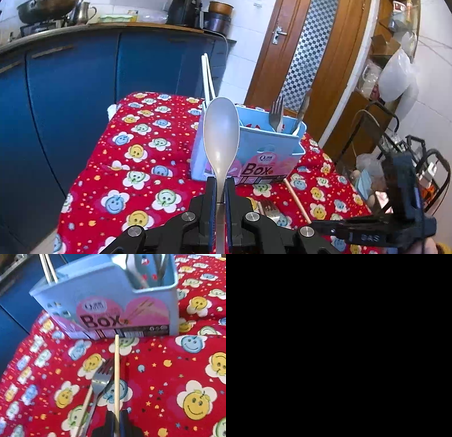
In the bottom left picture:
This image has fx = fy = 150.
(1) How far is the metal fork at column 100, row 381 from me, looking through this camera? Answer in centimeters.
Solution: 16.0 centimeters, roughly.
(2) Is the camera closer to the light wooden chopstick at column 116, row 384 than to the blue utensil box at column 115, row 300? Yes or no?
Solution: Yes.
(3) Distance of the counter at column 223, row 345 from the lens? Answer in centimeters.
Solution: Depth: 13.6 centimeters.
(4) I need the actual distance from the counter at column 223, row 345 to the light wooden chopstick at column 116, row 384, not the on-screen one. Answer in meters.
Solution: About 0.130 meters, straight-line.
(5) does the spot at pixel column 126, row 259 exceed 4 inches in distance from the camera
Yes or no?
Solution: Yes.
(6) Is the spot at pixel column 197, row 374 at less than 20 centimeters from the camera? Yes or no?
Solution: Yes.
